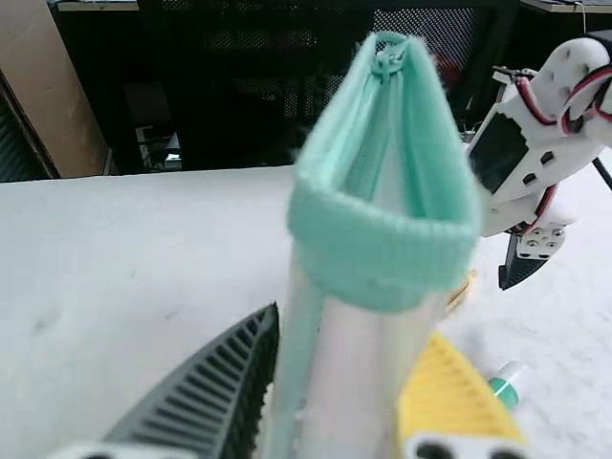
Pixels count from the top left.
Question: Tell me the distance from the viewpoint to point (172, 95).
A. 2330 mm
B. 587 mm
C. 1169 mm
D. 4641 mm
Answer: B

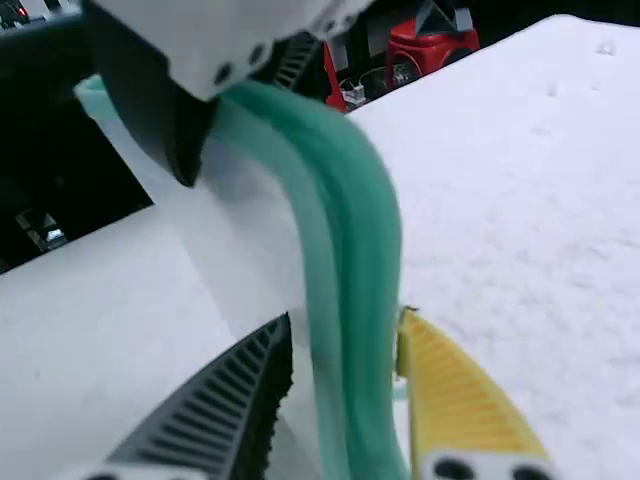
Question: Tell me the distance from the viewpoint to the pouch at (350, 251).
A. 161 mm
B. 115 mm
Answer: B

